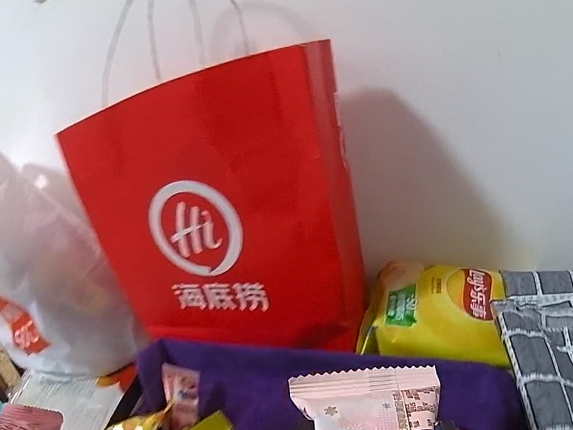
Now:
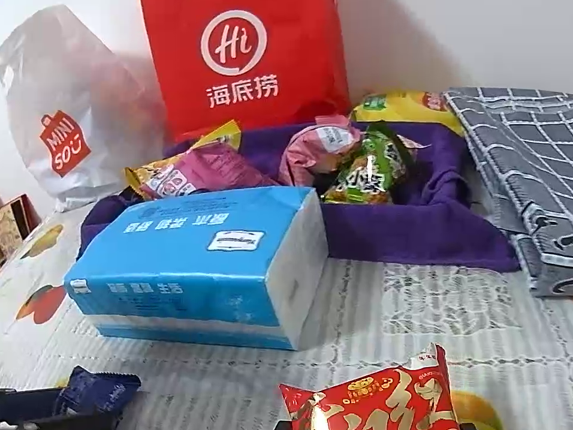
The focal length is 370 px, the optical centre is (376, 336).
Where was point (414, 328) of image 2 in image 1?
out of view
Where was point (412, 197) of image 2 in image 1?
out of view
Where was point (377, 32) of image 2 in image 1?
[402, 175]
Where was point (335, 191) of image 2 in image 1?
out of view
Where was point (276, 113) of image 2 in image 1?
[268, 330]
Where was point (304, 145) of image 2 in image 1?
out of view
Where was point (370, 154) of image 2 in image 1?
out of view
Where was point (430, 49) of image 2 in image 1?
[473, 200]
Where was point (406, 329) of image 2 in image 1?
out of view
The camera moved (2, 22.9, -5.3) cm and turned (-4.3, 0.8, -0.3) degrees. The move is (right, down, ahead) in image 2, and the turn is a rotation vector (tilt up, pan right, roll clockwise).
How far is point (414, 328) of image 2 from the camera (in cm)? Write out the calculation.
Match in image 1: out of view, so can't triangulate
Depth by eye ≈ 20.0 cm
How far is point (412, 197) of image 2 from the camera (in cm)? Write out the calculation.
Match in image 1: out of view, so can't triangulate
Depth by eye ≈ 27.2 cm
